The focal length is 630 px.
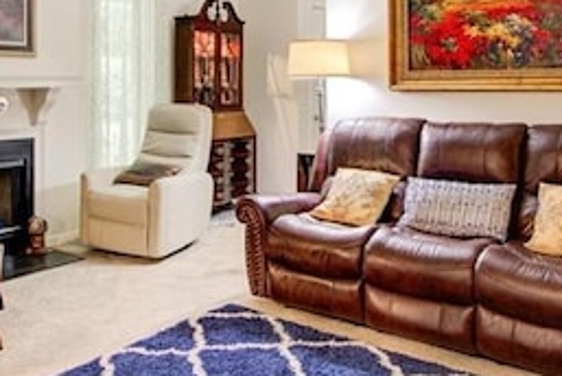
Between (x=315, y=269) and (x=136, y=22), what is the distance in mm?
2995

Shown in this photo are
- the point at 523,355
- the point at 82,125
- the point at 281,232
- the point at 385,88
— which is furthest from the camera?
the point at 82,125

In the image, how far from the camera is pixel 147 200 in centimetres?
440

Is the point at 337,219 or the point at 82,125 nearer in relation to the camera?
the point at 337,219

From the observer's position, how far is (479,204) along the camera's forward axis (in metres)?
3.30

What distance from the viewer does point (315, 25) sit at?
633cm

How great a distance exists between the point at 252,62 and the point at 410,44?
2.58 meters

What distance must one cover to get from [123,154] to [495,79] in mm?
3079

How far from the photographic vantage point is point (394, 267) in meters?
3.10

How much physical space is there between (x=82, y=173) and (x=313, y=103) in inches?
97.5

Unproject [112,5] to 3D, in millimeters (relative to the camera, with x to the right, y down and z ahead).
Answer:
(-1409, -1527, 5067)

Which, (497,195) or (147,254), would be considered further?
(147,254)

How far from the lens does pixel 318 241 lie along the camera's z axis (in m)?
3.35

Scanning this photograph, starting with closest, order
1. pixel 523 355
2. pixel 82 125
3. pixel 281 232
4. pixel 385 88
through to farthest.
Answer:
pixel 523 355, pixel 281 232, pixel 385 88, pixel 82 125

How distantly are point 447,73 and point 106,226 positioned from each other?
2557mm

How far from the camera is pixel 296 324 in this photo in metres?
3.37

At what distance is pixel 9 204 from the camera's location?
4.65 m

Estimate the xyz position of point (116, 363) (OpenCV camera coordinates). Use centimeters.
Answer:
(-71, 73, 288)

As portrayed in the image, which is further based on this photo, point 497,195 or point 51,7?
point 51,7

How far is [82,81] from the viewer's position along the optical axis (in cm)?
467

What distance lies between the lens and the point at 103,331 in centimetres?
327

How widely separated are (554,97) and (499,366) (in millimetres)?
1589

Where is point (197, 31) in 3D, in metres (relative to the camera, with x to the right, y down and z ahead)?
(-0.76, -1.43, 5.60)
